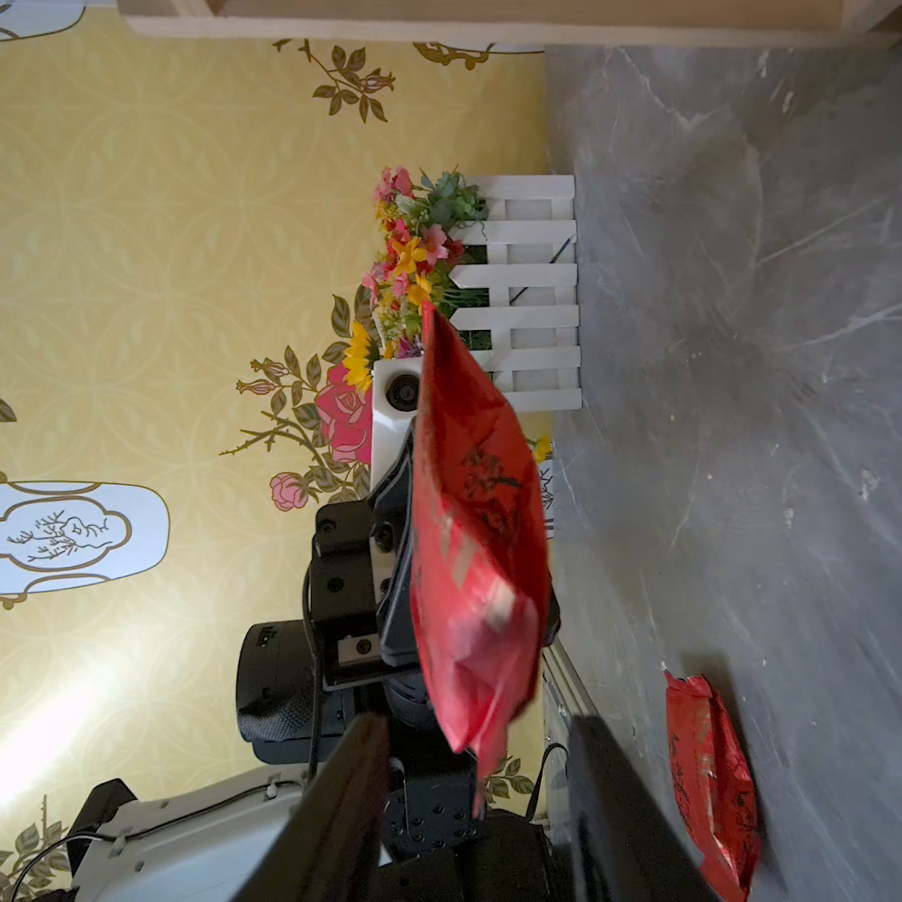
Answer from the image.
**Question:** Left or right: which way must the jaws travel to line up with the red packet located at column 715, row 791? Answer in JSON.
**Answer:** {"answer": "right"}

**Question:** What distance separates the red packet located at column 715, row 791 from the camera in millimeters? No need to be exact. Answer in JSON.
**Answer:** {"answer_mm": 262}

**Question:** As the gripper's camera sees it, which way, up or down, to aim at the red packet located at column 715, row 791? Answer in JSON.
**Answer:** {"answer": "down"}

